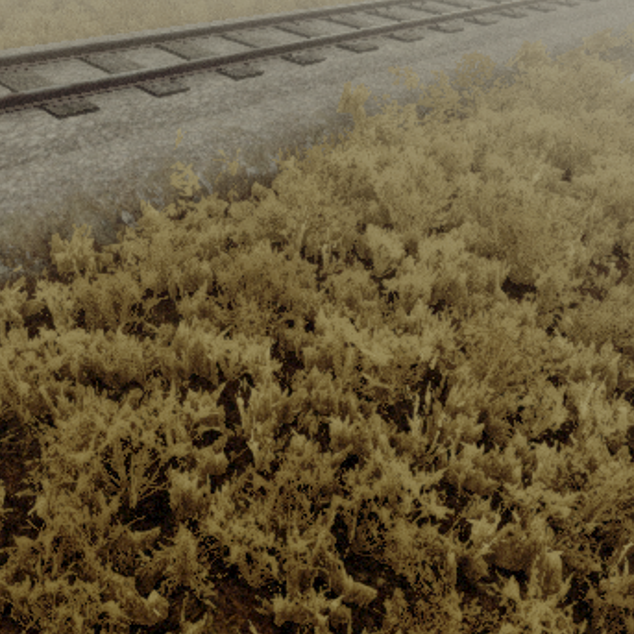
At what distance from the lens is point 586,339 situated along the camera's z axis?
17.6 ft

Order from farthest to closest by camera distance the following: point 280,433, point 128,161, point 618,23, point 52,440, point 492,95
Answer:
1. point 618,23
2. point 492,95
3. point 128,161
4. point 280,433
5. point 52,440

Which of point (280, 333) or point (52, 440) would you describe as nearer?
point (52, 440)

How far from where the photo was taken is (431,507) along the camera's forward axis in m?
3.58

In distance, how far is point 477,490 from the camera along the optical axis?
421 centimetres

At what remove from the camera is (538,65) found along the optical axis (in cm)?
1096

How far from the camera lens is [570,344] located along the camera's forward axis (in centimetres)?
511

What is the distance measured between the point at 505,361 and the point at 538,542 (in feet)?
4.34

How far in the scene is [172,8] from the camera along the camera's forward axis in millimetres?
13238

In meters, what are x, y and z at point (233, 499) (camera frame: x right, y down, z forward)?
(-0.53, 1.07, 3.69)

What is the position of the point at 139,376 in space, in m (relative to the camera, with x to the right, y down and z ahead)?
(-1.35, 0.43, 4.38)

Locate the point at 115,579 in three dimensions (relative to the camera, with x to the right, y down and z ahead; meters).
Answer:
(-0.99, 1.24, 2.92)

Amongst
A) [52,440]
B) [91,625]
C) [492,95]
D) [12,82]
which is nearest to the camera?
[91,625]

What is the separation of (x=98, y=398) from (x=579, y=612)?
9.99 ft

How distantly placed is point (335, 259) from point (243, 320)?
1.26 m

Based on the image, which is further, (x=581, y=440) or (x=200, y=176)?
(x=200, y=176)

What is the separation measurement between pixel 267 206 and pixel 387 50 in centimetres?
598

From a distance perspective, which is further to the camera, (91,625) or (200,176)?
(200,176)

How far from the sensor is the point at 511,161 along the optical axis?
298 inches

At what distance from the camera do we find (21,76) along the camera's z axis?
713 cm

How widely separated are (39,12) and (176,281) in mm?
9898

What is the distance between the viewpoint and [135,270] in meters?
4.96

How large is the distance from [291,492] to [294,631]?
0.67 meters
